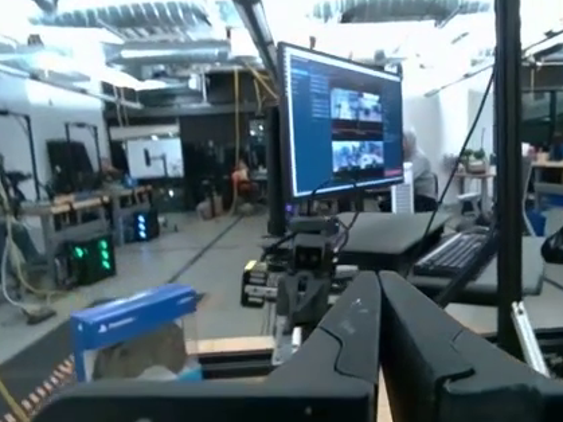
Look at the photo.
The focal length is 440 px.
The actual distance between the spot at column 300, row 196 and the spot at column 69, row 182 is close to 4.95 m.
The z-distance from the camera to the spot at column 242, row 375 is 0.79 m.
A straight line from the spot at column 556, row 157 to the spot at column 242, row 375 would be 5.66 m long.
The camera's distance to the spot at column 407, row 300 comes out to 0.08 m.
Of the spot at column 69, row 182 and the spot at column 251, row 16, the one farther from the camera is the spot at column 69, row 182.
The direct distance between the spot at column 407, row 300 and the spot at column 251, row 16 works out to 4.02 m.
